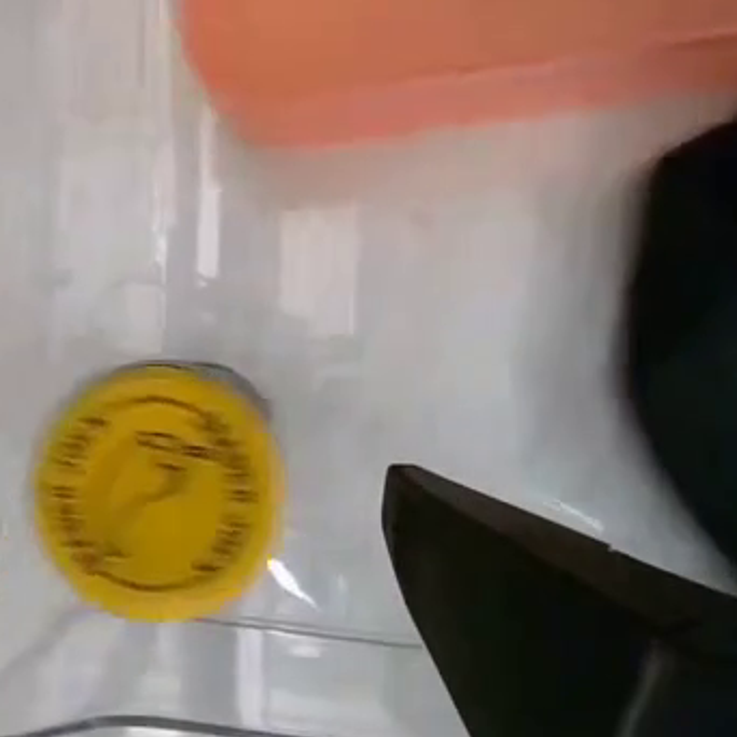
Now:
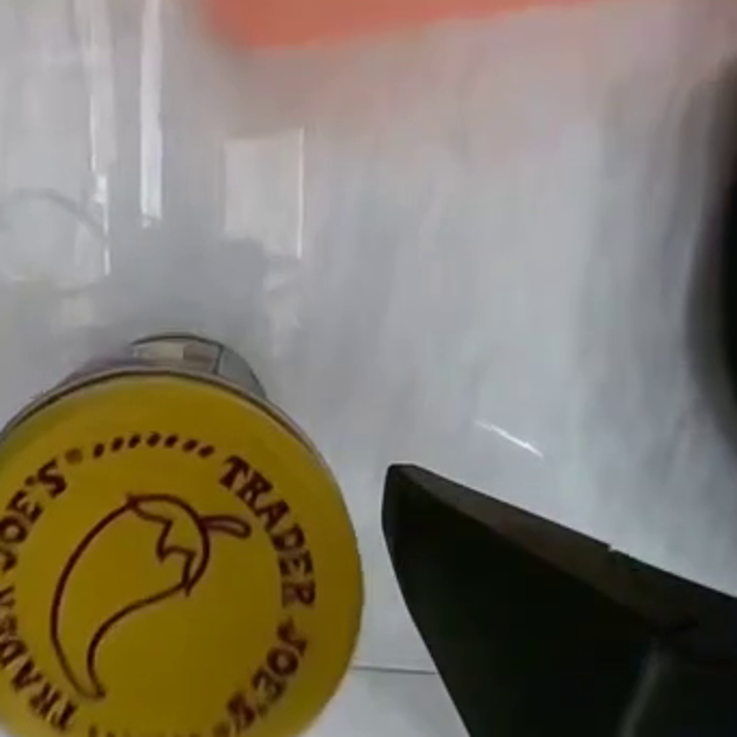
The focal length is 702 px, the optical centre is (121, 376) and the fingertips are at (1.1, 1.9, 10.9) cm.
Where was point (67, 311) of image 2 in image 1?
[129, 343]
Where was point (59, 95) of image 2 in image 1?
[126, 181]
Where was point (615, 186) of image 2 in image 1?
[544, 263]
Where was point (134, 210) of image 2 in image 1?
[185, 268]
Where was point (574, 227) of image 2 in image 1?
[513, 293]
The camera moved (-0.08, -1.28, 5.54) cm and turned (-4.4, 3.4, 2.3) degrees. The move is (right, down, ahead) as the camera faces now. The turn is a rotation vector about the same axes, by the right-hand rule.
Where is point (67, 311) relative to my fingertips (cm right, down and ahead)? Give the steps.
Same point in image 1: (129, 343)
Lens distortion: small
Without the rotation = (129, 343) rotated by (4.4, -3.4, -2.3) degrees = (85, 289)
Parallax in y = 289 - 311 = -22 px
Pixels from centre = 289 - 376 = -87 px
Depth = (focal length × move down - pixels from centre × move ahead) / parallax = (702 × (-1.28) - (-87) × 5.54) / (-22) = (-898.56 - (-481.98)) / (-22) = -416.58 / (-22) = 18.9 cm
Right of the camera = (x - centre x) × depth / focal length = (67 - 121) × 18.9 / 702 = -1.5 cm
Down from the camera = (y - centre y) × depth / focal length = (311 - 376) × 18.9 / 702 = -1.8 cm
From the fingertips = (right, down, depth) - fingertips = (-1.5, -1.8, 18.9) - (1.1, 1.9, 10.9) = (-2.6, -3.7, 8.0) cm
Between the fingers? no
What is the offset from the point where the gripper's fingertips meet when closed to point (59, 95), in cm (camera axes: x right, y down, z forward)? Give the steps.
Same point in image 1: (126, 181)
Lens distortion: small
Without the rotation = (126, 181) rotated by (4.4, -3.4, -2.3) degrees = (75, 122)
Parallax in y = 122 - 95 = 27 px
Pixels from centre = 122 - 376 = -254 px
Depth = (focal length × move down - pixels from centre × move ahead) / parallax = (702 × (-1.28) - (-254) × 5.54) / 27 = (-898.56 - (-1407.16)) / 27 = 508.6 / 27 = 18.8 cm
Right of the camera = (x - centre x) × depth / focal length = (59 - 121) × 18.8 / 702 = -1.7 cm
Down from the camera = (y - centre y) × depth / focal length = (95 - 376) × 18.8 / 702 = -7.5 cm
From the fingertips = (right, down, depth) - fingertips = (-1.7, -7.5, 18.8) - (1.1, 1.9, 10.9) = (-2.8, -9.4, 7.9) cm
Between the fingers? no
